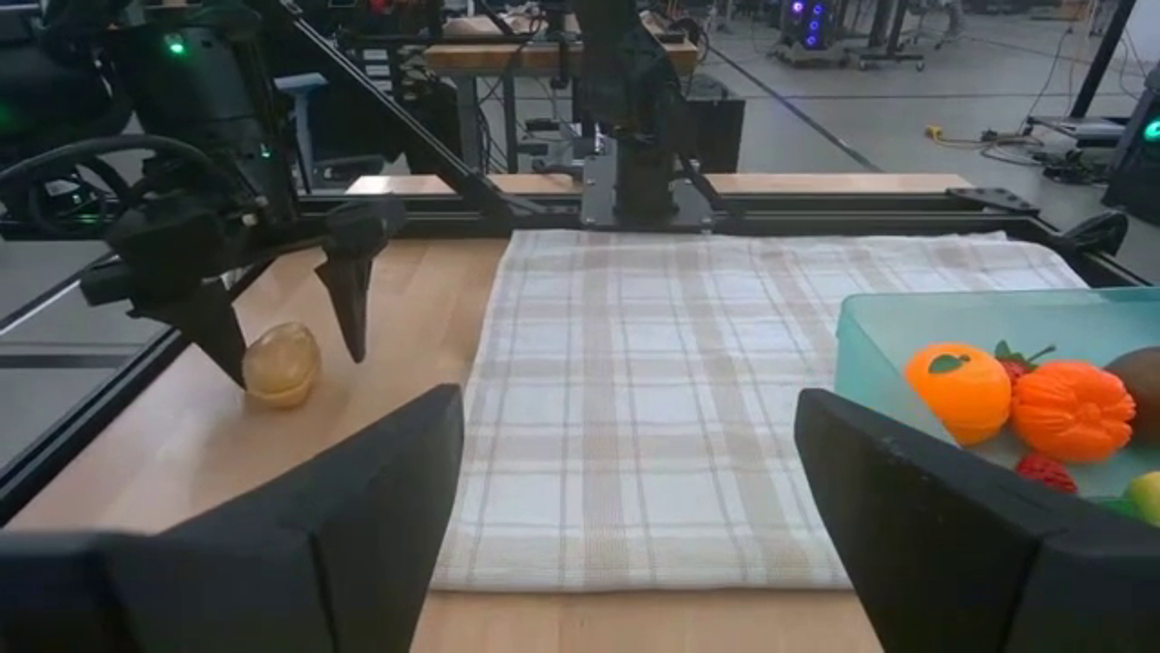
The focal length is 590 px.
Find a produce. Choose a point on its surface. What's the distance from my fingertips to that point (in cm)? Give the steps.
Where the fingertips would meet: pixel (634, 422), depth ~ 10.9 cm
Produce: pixel (1073, 407), depth ~ 29.5 cm
Forward = object depth - fingertip depth = 29.5 - 10.9 = 18.6 cm
Right of the fingertips ~ 24.3 cm
Down from the fingertips ~ 2.5 cm
Straight-line distance = sqrt(forward**2 + right**2 + down**2) = sqrt(18.6**2 + 24.3**2 + 2.5**2) = 30.7 cm
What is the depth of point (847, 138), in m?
3.524
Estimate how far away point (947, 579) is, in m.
0.071
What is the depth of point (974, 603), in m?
0.067
